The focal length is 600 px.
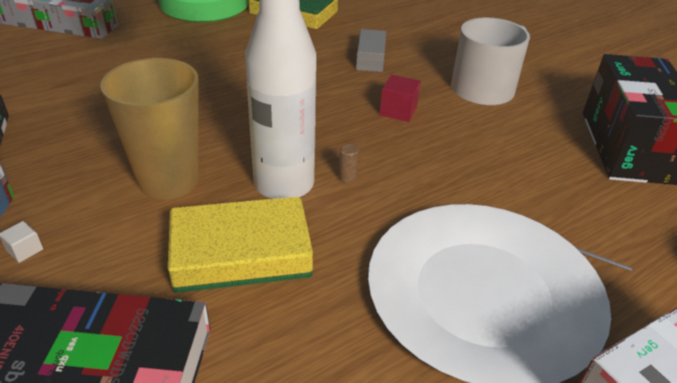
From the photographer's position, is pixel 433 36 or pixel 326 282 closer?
pixel 326 282

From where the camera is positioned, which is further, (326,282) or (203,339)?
(326,282)

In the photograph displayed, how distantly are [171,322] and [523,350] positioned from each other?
0.840 ft

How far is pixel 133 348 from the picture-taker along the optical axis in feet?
1.305

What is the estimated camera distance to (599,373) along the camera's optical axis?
0.354 m

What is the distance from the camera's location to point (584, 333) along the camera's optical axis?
44.9 cm

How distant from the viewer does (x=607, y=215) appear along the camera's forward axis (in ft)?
1.874

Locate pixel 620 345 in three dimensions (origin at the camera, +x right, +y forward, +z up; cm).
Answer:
(17.1, 36.2, -9.3)

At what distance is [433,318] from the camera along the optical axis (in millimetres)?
464

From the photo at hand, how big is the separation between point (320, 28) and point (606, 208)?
0.474 m

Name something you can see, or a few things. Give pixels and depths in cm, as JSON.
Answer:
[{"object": "cup", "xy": [156, 125], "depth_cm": 50.0}, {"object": "mug", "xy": [488, 63], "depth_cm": 68.3}, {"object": "box", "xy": [635, 118], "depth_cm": 56.6}]

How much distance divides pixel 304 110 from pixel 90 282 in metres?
0.226

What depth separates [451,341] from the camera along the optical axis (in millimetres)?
443

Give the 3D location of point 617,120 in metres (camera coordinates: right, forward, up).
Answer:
(0.284, 0.606, 0.072)

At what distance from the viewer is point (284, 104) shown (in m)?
0.502

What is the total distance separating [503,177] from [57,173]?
0.446m

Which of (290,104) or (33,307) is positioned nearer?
(33,307)

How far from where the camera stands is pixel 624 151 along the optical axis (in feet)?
1.937
